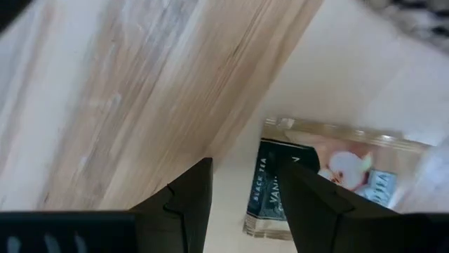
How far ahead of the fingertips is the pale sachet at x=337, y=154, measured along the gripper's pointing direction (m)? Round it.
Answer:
0.01 metres
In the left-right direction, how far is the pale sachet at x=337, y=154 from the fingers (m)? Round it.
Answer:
Right 0.05 metres
